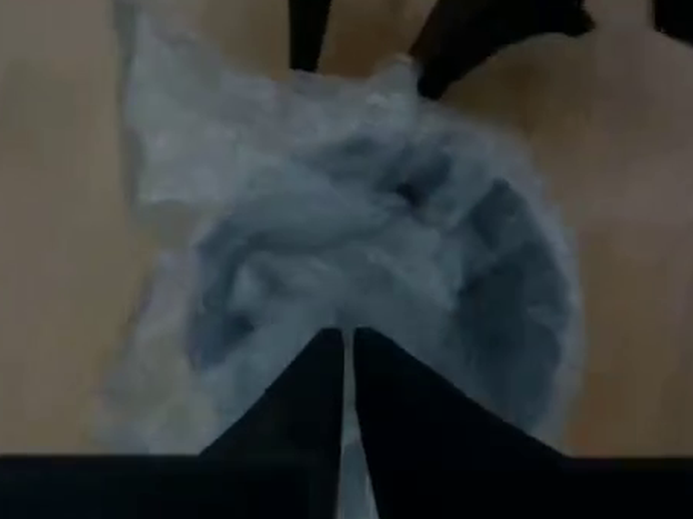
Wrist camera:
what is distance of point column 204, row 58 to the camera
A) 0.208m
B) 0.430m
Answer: A
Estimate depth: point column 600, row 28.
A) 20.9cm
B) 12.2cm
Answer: A
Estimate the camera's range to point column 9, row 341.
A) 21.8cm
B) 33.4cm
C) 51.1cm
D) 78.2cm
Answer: A
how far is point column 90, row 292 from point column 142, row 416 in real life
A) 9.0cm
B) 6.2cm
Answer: B
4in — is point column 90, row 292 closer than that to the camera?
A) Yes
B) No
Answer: B
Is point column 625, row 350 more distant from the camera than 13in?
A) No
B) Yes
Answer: A
